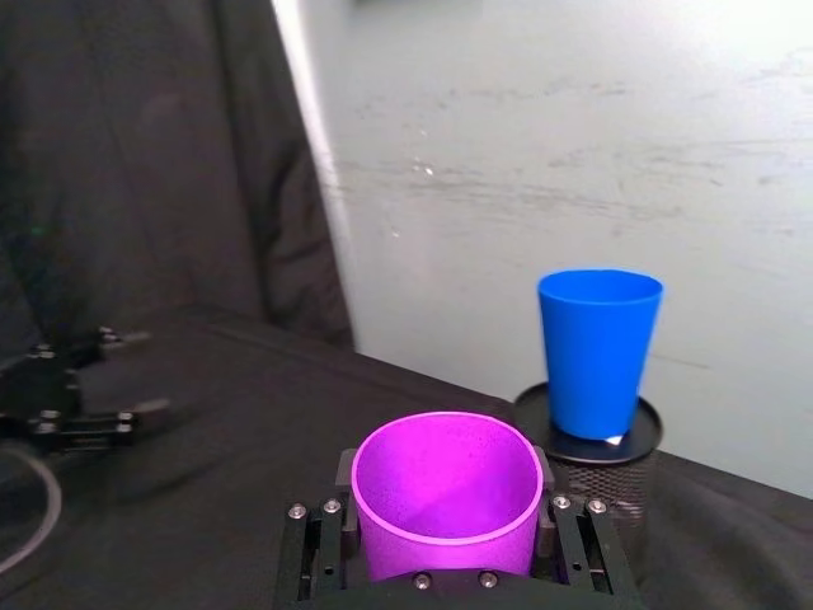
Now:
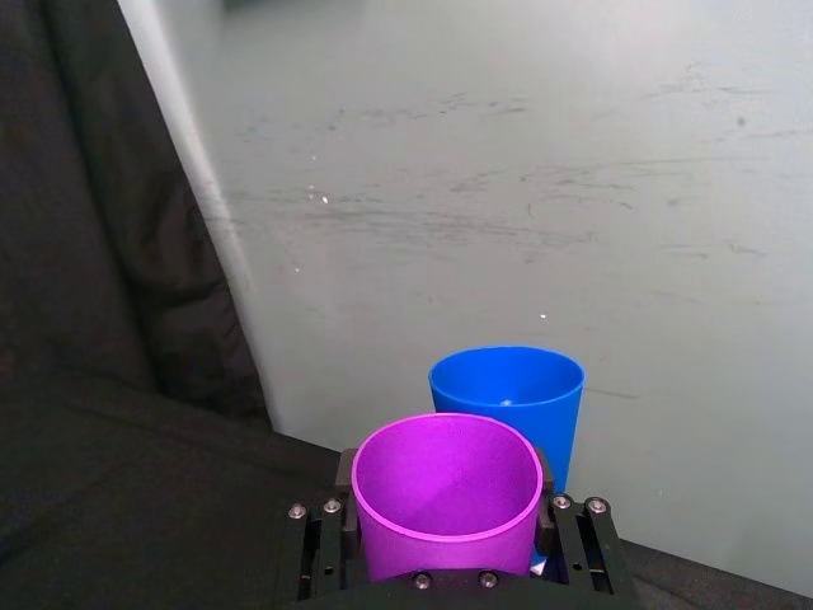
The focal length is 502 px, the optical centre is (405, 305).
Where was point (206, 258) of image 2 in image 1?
[317, 220]
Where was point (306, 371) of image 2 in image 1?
[395, 329]
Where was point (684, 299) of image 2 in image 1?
[765, 273]
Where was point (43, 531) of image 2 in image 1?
[205, 409]
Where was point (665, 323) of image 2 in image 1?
[744, 296]
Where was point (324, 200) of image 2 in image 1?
[428, 171]
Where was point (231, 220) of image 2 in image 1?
[340, 187]
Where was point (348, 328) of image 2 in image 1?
[439, 290]
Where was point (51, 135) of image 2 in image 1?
[207, 105]
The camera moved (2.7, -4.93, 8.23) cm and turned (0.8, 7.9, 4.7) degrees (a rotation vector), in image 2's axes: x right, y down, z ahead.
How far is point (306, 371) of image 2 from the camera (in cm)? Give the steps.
Match in image 1: (395, 329)
Lens distortion: small
With the camera's turn undone = (395, 329) rotated by (-0.8, -7.9, -4.7) degrees = (327, 340)
Shift in y = 340 - 371 = -31 px
Pixels from centre = 340 - 305 = 35 px
Depth = (focal length * move down - pixels from centre * move ahead) / shift = (502 * (-4.93) - 35 * 8.23) / (-31) = (-2474.86 - 288.05) / (-31) = -2762.91 / (-31) = 89.1 cm
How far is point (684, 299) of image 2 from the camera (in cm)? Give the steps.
Match in image 1: (765, 273)
Lens distortion: small
With the camera's turn undone = (765, 273) rotated by (-0.8, -7.9, -4.7) degrees = (666, 258)
Shift in y = 258 - 299 = -41 px
Pixels from centre = 258 - 305 = -47 px
Depth = (focal length * move down - pixels from centre * move ahead) / shift = (502 * (-4.93) - (-47) * 8.23) / (-41) = (-2474.86 - (-386.81)) / (-41) = -2088.05 / (-41) = 50.9 cm
